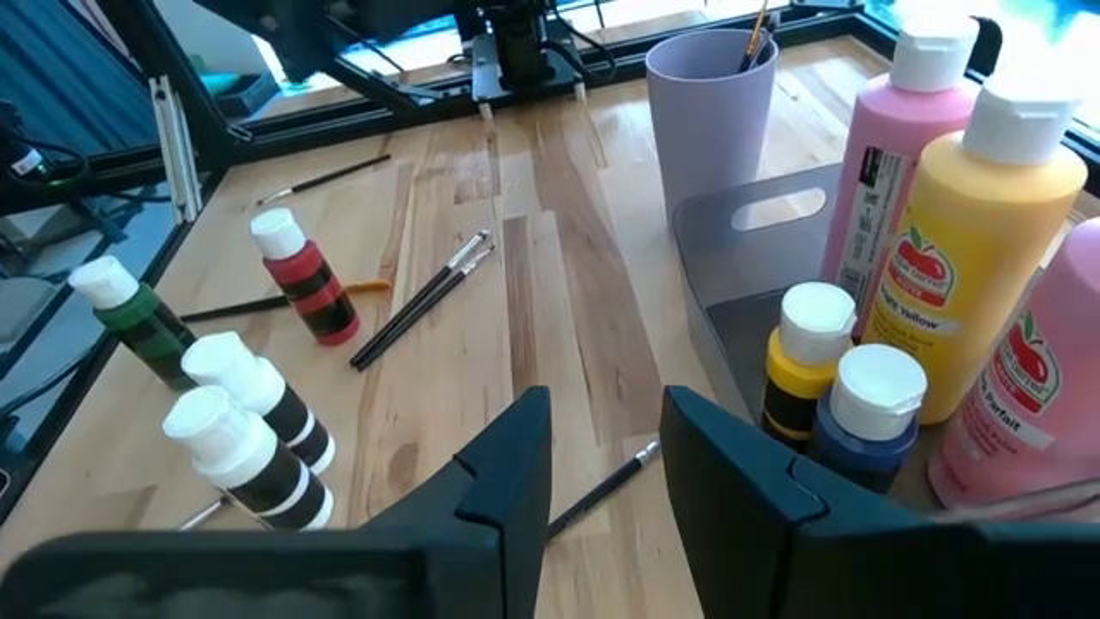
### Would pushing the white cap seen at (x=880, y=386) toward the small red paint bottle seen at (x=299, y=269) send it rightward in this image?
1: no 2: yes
1

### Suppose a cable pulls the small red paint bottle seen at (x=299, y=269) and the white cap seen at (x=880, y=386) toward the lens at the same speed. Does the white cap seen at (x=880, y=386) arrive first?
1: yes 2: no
1

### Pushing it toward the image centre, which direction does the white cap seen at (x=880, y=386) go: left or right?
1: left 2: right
1

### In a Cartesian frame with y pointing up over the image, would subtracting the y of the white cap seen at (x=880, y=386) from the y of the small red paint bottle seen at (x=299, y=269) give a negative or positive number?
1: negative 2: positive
2

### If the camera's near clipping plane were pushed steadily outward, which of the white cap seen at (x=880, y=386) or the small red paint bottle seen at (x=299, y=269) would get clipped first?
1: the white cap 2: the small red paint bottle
1

